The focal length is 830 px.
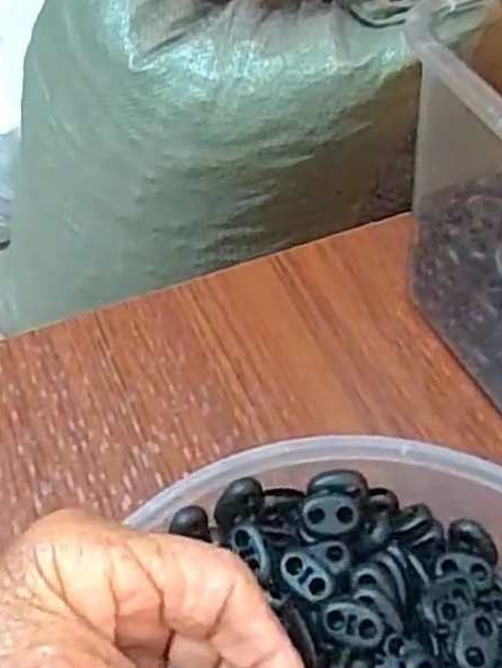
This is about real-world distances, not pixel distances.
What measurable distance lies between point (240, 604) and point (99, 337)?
0.623 feet

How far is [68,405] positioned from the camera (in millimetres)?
362

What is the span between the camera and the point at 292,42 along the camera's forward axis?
0.576 m

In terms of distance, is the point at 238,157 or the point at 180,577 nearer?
the point at 180,577

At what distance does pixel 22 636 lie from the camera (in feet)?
0.642

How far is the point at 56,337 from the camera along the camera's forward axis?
378 mm

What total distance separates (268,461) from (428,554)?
0.067 meters

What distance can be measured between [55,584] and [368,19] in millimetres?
507

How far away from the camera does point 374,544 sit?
304 mm

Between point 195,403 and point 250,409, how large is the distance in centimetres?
2.4

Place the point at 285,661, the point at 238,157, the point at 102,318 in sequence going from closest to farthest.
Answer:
the point at 285,661, the point at 102,318, the point at 238,157

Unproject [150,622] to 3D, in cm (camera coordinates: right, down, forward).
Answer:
(-2.6, 7.3, 21.6)

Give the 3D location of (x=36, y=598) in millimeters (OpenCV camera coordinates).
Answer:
(-52, 63, 201)

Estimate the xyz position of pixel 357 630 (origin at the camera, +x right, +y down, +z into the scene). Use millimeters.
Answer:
(34, 95, 279)

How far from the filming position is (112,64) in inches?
23.25

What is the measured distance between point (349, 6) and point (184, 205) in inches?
7.62

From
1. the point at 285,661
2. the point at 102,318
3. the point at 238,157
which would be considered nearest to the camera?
the point at 285,661

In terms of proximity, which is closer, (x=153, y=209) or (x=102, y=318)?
(x=102, y=318)

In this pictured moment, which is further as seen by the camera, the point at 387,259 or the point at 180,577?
the point at 387,259

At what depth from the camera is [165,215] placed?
0.648 m

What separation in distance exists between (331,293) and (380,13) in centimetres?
29.0

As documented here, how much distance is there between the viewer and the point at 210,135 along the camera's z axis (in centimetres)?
58.7

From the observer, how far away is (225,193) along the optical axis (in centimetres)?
62.7
